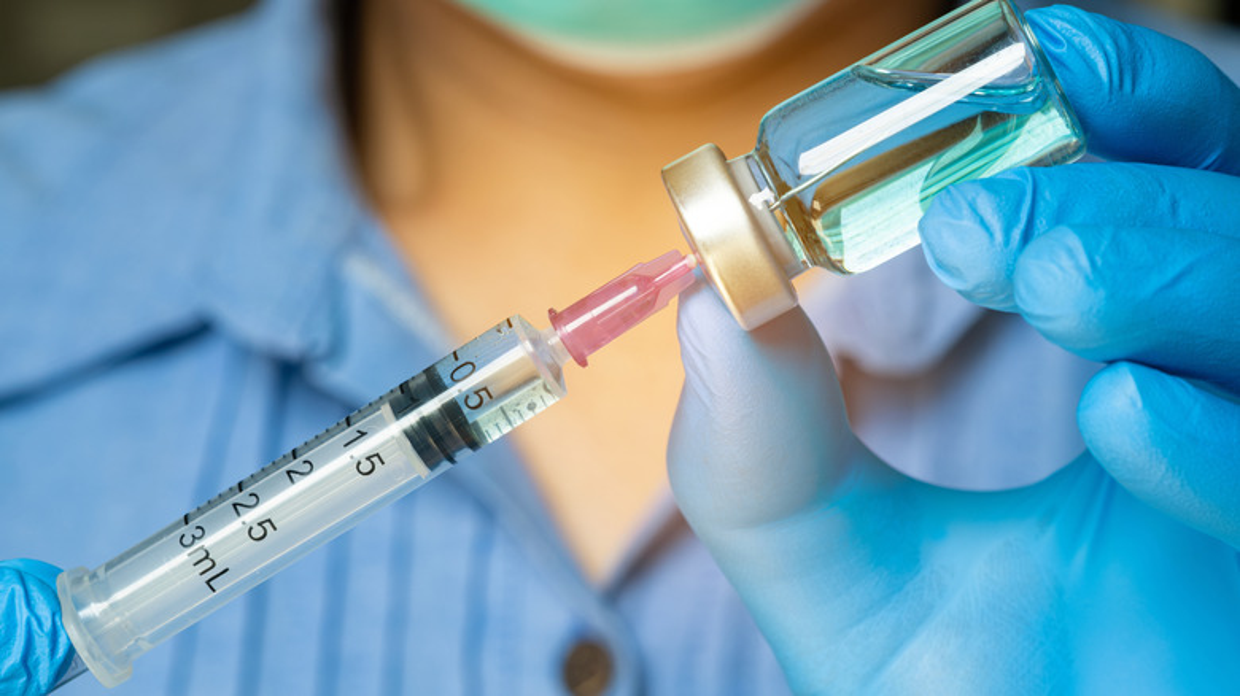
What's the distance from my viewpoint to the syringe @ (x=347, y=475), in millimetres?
190

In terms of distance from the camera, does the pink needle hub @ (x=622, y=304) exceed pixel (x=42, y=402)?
No

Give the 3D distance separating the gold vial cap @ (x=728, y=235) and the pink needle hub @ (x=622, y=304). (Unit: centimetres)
2.0

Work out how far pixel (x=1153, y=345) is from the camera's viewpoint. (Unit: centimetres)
17.4

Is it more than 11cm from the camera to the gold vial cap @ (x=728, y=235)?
Yes

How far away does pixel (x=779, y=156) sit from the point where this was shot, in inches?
6.9

